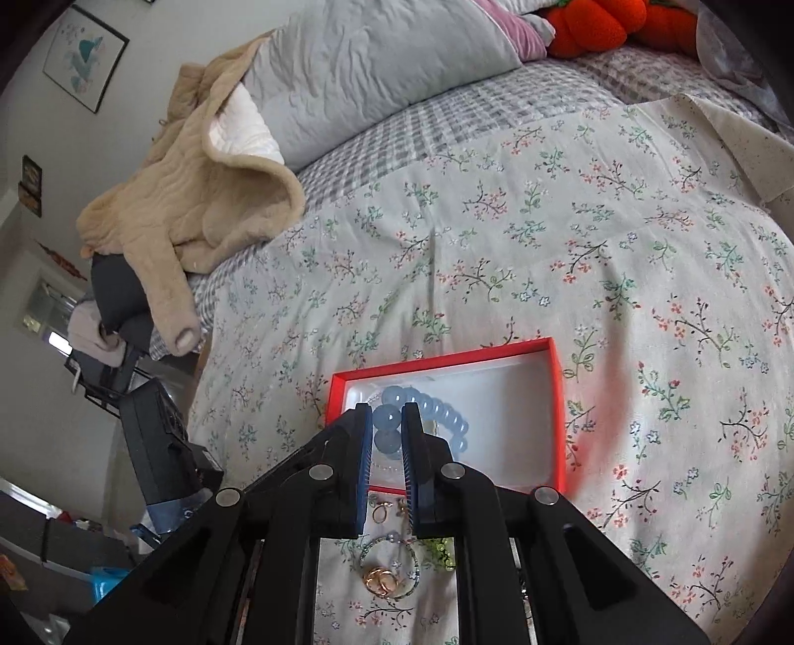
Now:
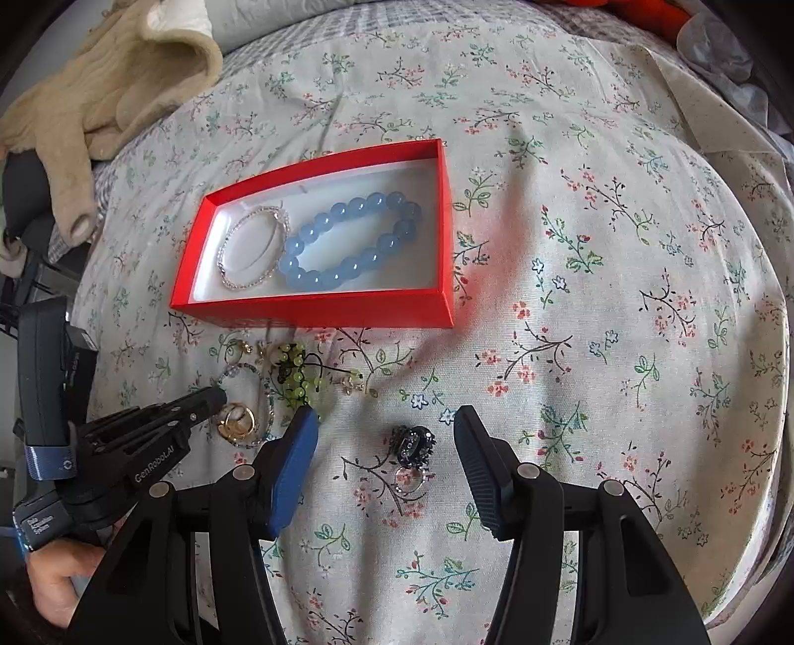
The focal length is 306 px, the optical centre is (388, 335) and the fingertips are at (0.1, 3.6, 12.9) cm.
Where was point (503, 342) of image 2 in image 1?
[604, 500]
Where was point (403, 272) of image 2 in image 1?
[526, 461]
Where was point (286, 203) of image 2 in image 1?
[415, 388]
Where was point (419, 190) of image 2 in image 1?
[535, 386]
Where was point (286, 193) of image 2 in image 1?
[413, 380]
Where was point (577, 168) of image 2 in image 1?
[666, 301]
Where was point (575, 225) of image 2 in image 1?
[667, 371]
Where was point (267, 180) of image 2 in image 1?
[394, 368]
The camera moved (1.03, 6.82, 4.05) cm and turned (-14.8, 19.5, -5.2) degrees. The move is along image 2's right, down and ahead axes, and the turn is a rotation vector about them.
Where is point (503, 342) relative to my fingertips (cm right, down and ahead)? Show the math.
Match in image 1: (604, 500)
Lens distortion: too large to triangulate
Depth by eye ~ 16.0 cm
Right of the camera ~ 6.3 cm
Down from the camera ~ 0.3 cm
Offset = (right, down, depth) - fingertips = (6.3, 0.3, 16.0) - (0.1, 3.6, 12.9) = (6.2, -3.3, 3.1) cm
Between the fingers? no
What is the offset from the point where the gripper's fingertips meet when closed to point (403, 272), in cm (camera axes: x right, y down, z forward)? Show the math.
Match in image 1: (526, 461)
Lens distortion: too large to triangulate
Depth by eye ~ 14.1 cm
Right of the camera = (x - centre x) * depth / focal length = (403 - 388) * 14.1 / 306 = 0.7 cm
Down from the camera = (y - centre y) * depth / focal length = (272 - 335) * 14.1 / 306 = -2.9 cm
Offset = (right, down, depth) - fingertips = (0.7, -2.9, 14.1) - (0.1, 3.6, 12.9) = (0.6, -6.5, 1.2) cm
Between the fingers? no
